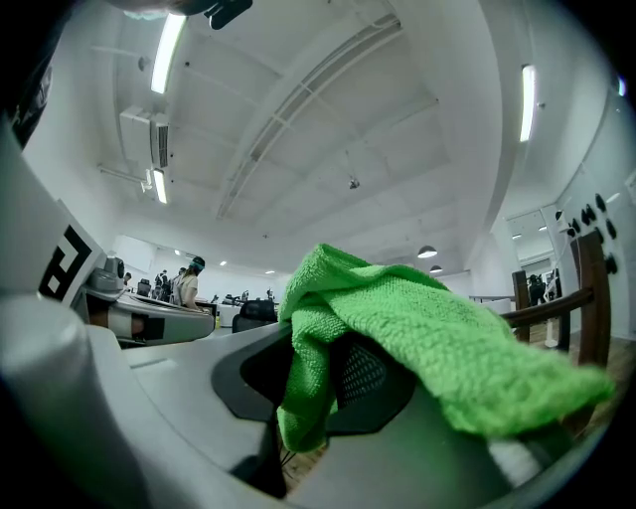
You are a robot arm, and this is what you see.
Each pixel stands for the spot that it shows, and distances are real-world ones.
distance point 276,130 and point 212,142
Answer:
4.3 feet
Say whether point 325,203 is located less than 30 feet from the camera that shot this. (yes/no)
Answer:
Yes
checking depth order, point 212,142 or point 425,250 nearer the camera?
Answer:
Point 212,142
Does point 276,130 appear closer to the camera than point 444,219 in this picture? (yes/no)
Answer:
Yes
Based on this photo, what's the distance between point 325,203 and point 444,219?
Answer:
13.1 feet
